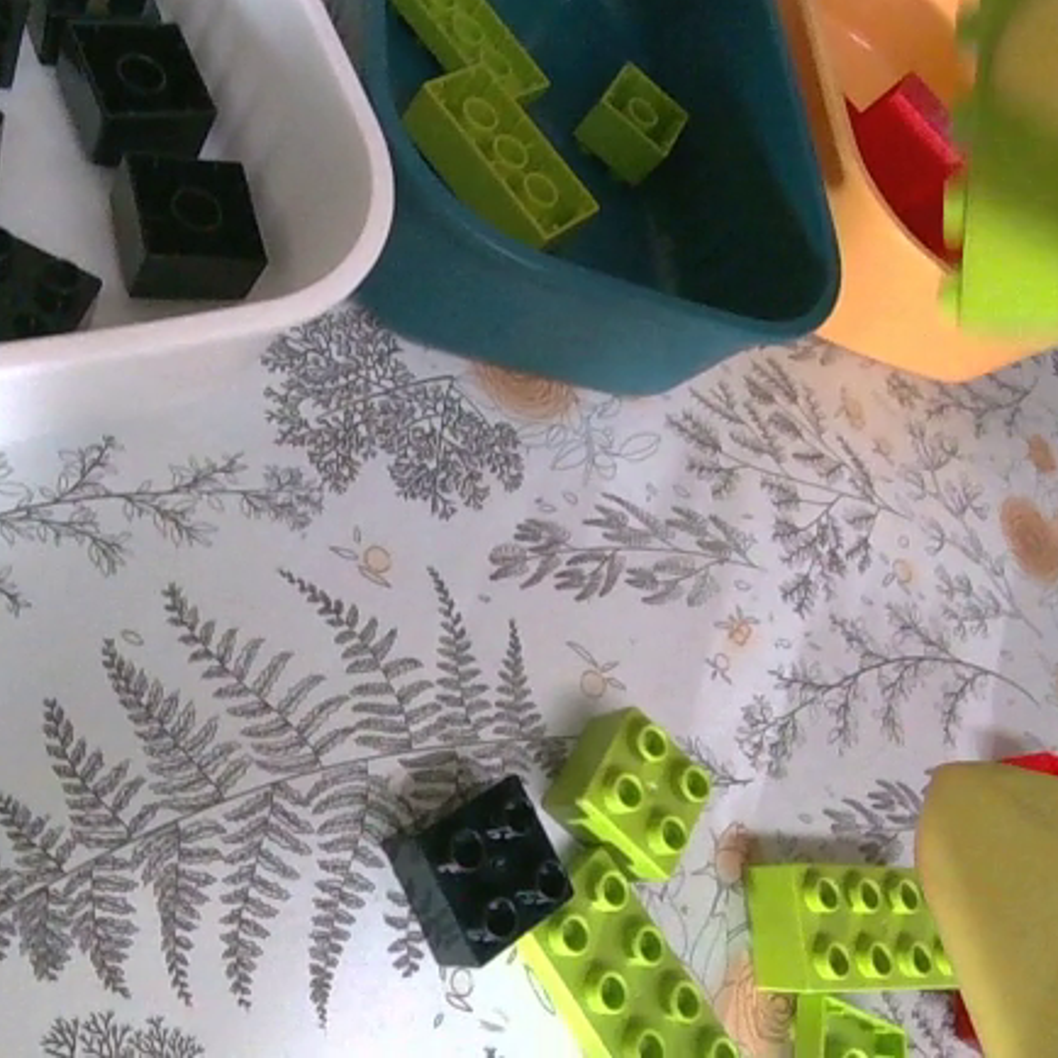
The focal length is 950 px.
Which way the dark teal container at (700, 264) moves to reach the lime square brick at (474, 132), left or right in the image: left.
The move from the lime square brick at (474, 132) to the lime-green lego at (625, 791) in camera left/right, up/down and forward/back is 35 millimetres right, 191 millimetres down and 68 millimetres back.
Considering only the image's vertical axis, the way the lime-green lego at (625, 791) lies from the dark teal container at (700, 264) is down.
